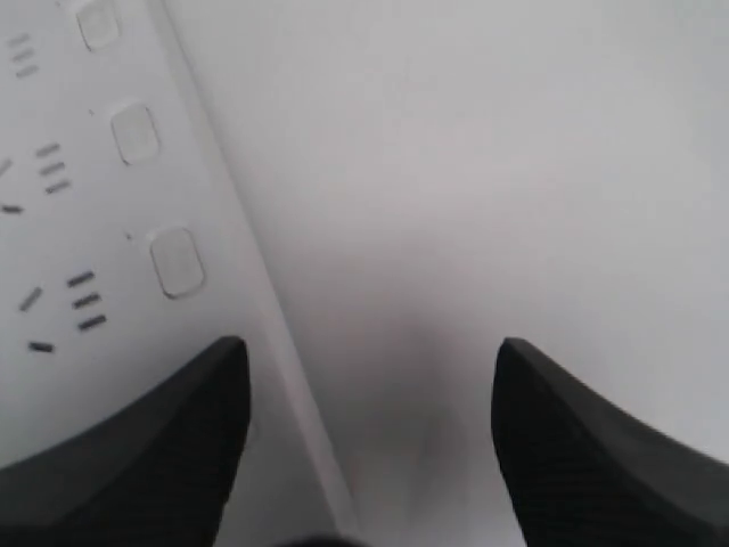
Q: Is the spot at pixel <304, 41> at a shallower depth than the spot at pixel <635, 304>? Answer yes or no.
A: no
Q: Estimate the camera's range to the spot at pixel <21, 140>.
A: approximately 0.163 meters
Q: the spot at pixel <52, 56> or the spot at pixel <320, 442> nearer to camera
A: the spot at pixel <320, 442>
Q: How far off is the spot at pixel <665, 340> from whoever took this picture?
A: approximately 0.152 meters
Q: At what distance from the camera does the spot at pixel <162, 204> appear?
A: approximately 0.153 meters
